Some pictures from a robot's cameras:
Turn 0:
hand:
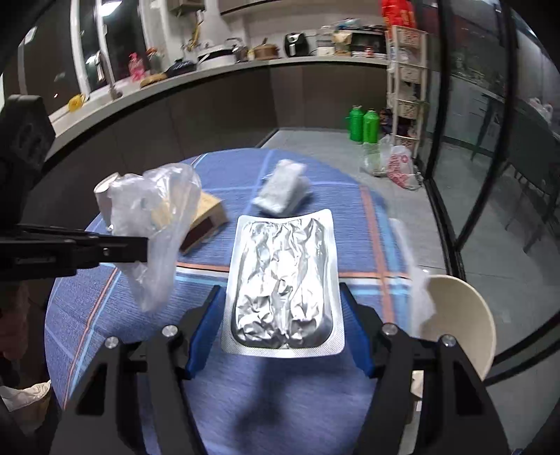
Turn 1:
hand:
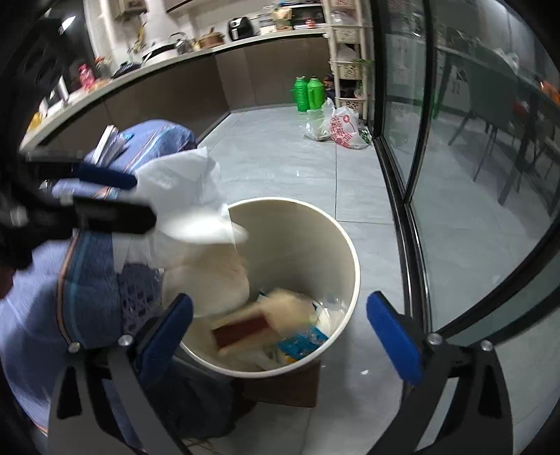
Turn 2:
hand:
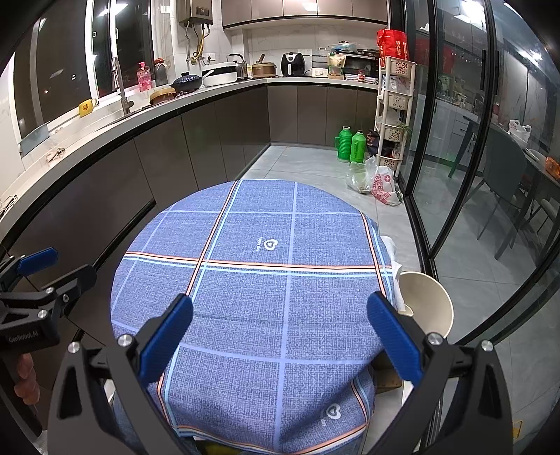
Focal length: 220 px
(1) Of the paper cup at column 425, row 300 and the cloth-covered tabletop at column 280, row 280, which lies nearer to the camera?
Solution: cloth-covered tabletop
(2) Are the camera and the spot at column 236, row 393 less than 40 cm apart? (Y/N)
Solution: Y.
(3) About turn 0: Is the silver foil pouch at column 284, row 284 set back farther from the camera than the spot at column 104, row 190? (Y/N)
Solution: N.
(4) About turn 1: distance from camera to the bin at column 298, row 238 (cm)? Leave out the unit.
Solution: 28.4
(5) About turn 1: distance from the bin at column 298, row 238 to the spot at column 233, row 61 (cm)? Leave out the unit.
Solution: 220.8
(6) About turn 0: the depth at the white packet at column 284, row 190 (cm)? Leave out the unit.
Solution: 23.5
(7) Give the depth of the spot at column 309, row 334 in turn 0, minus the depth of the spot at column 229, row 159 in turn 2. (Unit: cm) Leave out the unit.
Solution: -145.2
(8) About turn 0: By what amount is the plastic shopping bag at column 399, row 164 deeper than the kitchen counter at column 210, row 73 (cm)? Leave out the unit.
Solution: 21.2
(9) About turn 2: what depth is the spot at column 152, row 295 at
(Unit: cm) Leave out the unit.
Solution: 32.3
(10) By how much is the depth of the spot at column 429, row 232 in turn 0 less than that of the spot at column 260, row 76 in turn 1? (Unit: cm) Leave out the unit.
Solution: 74.7
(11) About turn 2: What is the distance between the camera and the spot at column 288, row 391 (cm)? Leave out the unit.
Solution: 21.4
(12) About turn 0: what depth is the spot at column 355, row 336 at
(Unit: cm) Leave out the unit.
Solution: 8.0
